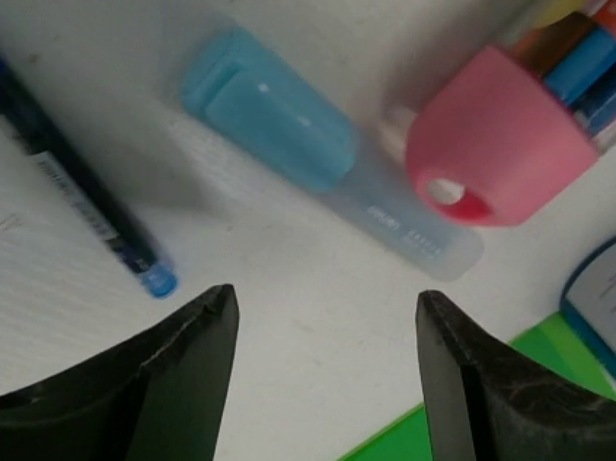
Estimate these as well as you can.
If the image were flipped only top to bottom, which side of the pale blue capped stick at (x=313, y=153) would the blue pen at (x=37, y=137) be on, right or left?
Left.
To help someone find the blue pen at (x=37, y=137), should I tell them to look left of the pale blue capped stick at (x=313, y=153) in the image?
Yes.
